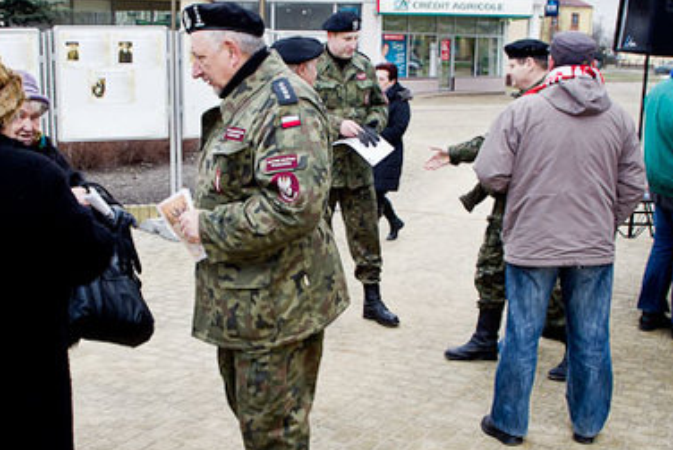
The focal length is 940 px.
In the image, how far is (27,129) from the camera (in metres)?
4.07

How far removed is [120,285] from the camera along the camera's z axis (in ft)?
11.1

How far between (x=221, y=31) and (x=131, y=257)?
91 centimetres

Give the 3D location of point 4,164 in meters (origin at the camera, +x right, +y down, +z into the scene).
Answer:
(-0.97, -0.18, 2.72)

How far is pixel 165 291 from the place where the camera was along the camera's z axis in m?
7.48

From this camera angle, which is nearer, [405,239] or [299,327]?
[299,327]

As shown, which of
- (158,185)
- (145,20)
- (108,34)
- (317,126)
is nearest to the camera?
(317,126)

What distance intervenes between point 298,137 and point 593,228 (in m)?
1.85

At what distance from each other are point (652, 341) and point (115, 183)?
7694 millimetres

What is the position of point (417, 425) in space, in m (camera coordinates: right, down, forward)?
(0.42, 1.03, 4.80)

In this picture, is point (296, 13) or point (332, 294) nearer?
point (332, 294)

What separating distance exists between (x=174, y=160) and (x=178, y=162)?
0.21ft

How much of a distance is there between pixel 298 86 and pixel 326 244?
0.58 m

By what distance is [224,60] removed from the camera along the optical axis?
3226 millimetres

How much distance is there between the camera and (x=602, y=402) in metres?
4.61

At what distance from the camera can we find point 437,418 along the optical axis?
16.1ft

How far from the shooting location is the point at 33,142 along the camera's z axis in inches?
167

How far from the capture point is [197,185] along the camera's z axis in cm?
341

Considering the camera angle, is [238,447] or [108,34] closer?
[238,447]

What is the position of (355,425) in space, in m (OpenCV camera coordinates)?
(0.10, 1.03, 4.79)

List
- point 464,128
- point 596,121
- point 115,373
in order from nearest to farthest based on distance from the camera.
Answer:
point 596,121, point 115,373, point 464,128

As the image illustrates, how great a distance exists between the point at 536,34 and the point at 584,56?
122 feet

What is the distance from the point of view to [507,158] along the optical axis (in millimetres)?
4411
